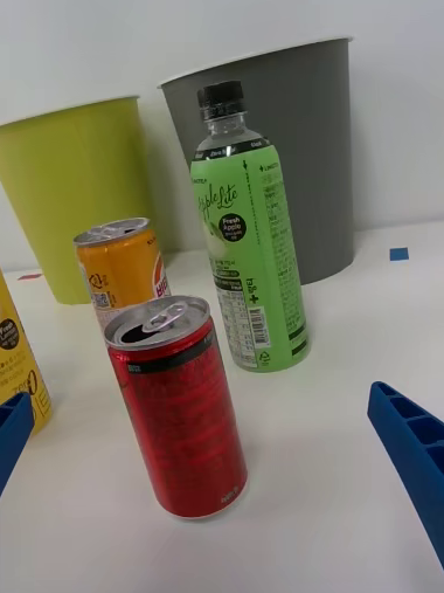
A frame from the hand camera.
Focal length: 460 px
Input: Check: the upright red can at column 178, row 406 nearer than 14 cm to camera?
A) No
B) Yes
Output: A)
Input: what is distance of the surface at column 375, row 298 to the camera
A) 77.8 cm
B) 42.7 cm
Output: B)
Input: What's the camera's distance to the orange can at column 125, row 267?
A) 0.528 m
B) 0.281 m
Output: B)
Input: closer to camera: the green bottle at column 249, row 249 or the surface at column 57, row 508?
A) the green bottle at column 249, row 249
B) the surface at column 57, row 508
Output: B)
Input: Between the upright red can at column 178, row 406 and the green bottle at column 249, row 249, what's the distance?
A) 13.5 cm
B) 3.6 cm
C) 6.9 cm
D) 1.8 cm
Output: A)
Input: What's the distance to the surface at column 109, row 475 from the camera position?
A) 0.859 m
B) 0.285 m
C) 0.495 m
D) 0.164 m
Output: B)
